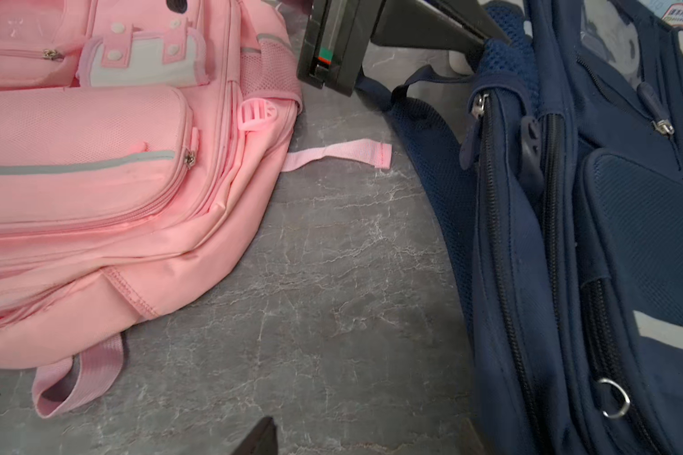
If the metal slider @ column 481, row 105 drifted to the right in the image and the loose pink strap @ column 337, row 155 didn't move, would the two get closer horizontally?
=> no
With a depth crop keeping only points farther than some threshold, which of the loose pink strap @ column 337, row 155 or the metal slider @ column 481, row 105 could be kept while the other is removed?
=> the loose pink strap
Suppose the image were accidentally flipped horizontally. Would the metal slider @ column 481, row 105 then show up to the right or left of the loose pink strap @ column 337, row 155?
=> left
